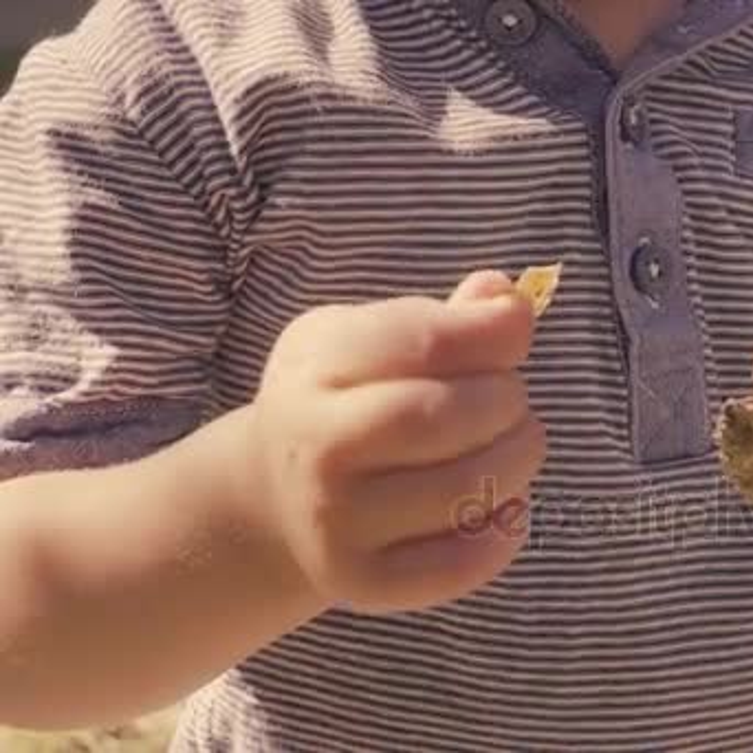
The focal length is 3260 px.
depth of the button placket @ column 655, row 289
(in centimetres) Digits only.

88.8

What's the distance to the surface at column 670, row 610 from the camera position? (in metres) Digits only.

0.910

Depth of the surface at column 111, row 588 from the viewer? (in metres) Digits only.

0.788

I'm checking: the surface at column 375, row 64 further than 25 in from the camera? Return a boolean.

true

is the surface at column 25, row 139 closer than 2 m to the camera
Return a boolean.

true

